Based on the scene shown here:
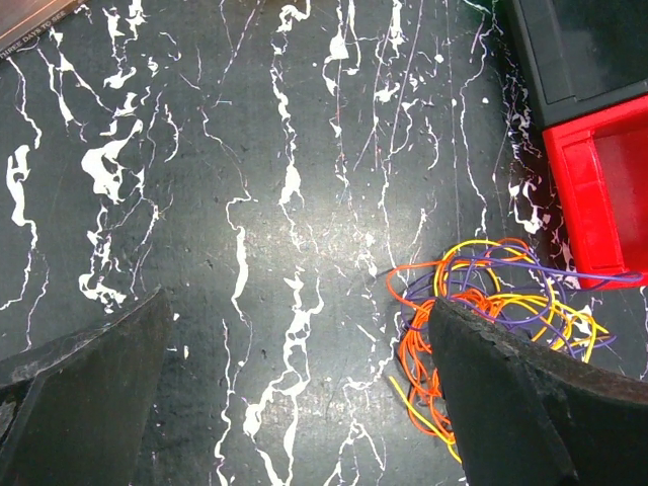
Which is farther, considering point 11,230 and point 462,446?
point 11,230

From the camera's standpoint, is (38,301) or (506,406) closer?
(506,406)

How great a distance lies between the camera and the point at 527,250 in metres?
0.34

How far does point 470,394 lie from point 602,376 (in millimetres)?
37

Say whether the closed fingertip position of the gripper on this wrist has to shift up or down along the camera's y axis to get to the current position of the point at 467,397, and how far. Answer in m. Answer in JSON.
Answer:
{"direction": "down", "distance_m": 0.021}

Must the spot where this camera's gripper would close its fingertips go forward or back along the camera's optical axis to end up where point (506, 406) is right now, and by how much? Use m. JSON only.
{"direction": "back", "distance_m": 0.056}

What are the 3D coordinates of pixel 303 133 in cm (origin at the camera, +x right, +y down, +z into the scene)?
(-1.5, -7.8, 31.4)

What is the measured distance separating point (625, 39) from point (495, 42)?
118 millimetres

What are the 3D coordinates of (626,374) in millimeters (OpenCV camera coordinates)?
(238, 103, 352)

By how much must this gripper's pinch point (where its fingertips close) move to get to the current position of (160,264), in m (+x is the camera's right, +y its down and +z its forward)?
(-0.099, -0.005, 0.136)

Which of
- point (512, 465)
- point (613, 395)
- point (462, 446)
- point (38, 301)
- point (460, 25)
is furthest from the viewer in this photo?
point (460, 25)

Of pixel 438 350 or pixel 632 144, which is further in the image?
pixel 632 144

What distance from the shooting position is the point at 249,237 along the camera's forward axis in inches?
11.78

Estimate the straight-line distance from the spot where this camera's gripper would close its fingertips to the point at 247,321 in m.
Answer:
0.15

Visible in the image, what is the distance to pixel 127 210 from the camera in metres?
0.28

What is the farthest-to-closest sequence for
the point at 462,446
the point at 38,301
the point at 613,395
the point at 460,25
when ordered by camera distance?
the point at 460,25 > the point at 38,301 > the point at 462,446 > the point at 613,395

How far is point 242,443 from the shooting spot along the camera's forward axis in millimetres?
286

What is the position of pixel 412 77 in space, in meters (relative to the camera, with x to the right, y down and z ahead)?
(0.067, -0.125, 0.335)

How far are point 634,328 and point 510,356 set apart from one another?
34.0 centimetres

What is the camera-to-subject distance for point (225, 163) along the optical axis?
30.0cm

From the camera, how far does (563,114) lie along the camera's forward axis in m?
0.31

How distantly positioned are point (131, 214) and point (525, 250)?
288mm

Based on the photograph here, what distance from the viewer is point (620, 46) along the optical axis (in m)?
0.37

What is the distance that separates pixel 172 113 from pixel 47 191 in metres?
0.10

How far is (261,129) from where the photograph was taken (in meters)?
0.31

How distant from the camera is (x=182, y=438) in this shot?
27.9cm

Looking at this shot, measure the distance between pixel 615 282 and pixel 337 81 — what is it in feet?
0.79
